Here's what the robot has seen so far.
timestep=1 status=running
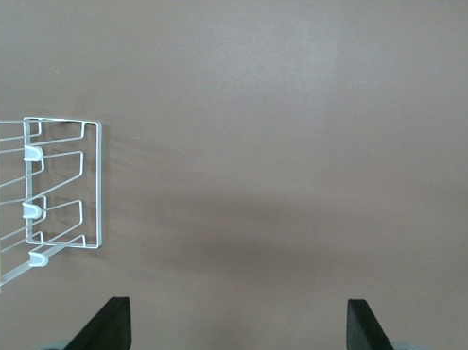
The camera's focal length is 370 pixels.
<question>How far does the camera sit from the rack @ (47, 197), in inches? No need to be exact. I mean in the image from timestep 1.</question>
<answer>27</answer>
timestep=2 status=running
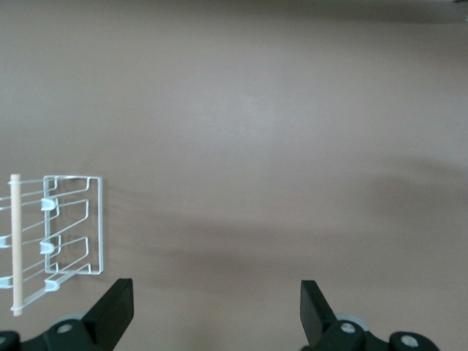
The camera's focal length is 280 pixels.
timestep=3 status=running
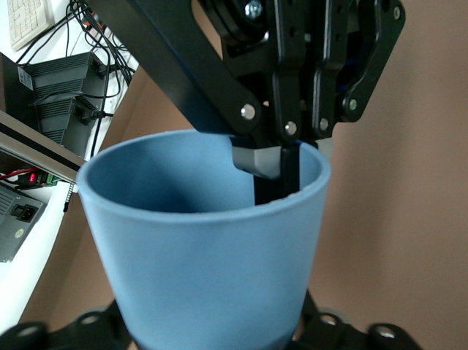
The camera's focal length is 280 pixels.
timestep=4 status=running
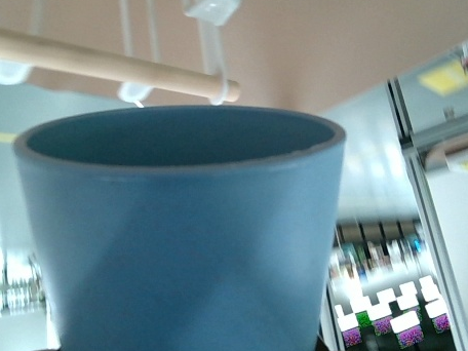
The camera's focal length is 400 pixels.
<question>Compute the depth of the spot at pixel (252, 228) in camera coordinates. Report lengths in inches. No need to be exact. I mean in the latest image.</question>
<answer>3</answer>
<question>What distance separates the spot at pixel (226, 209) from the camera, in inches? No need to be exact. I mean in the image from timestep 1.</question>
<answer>25</answer>
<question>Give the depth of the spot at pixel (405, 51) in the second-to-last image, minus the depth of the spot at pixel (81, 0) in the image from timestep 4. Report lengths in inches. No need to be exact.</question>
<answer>3</answer>
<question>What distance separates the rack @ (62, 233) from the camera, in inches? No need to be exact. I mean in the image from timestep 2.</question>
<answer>26</answer>
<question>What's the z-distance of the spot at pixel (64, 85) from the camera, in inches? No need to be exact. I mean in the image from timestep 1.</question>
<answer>25</answer>
